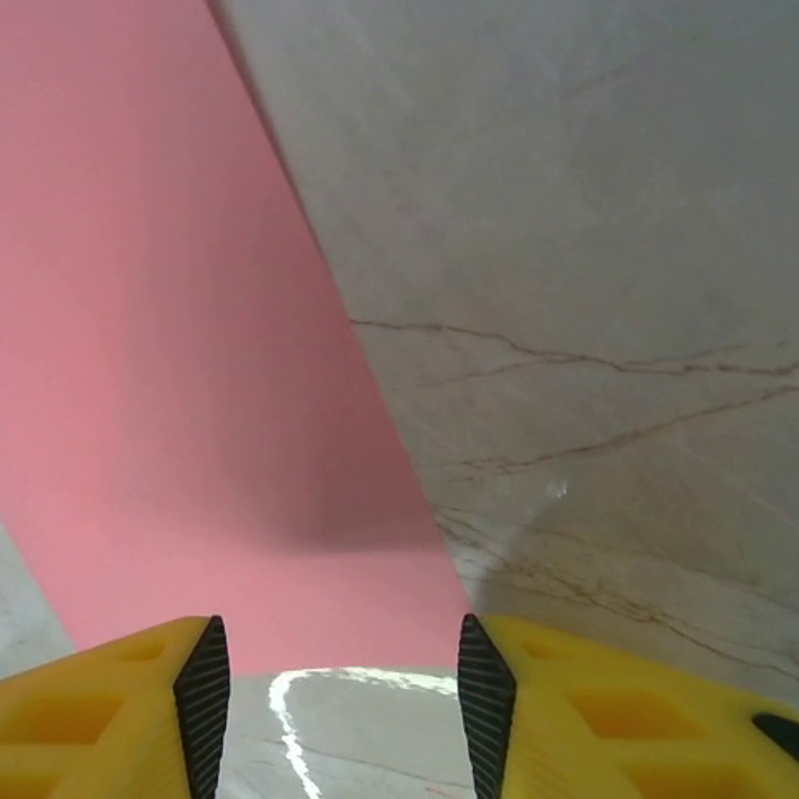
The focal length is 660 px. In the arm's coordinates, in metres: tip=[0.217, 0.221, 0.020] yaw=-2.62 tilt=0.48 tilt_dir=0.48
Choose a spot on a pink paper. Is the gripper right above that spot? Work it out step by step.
Pink paper: pixel (49, 187)
Going straight down, the gripper lands at: (377, 595)
Error right in the image: about -0.054 m
Error up in the image: about 0.060 m
Image right, in the arm's axes = (cos(yaw), sin(yaw)) = (cos(-2.62), sin(-2.62)) = (-0.867, -0.498)
Image up, in the arm's axes = (-sin(yaw), cos(yaw)) = (0.498, -0.867)
Move = error right * image right + error up * image up = -0.054 * (-0.867, -0.498) + 0.060 * (0.498, -0.867) = (0.077, -0.025) m
Target = tip + move = (0.217, 0.221) + (0.077, -0.025) = (0.294, 0.196) m
Distance to move = sqrt(0.077^2 + (-0.025)^2) = 0.081 m
Lined up (within 0.02 m)? 0.081 >= 0.02, so no
